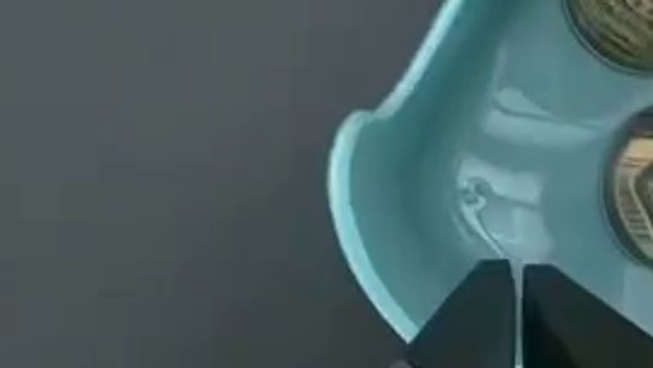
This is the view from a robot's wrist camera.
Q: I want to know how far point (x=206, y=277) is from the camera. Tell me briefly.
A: The depth of point (x=206, y=277) is 0.22 m.
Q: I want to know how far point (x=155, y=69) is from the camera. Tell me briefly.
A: The depth of point (x=155, y=69) is 0.22 m.
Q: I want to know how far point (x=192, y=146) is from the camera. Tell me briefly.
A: The depth of point (x=192, y=146) is 0.22 m.
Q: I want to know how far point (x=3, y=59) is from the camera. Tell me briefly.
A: The depth of point (x=3, y=59) is 0.23 m.
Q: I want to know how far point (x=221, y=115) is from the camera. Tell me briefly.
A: The depth of point (x=221, y=115) is 0.22 m.
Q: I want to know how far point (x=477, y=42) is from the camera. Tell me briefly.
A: The depth of point (x=477, y=42) is 0.20 m.
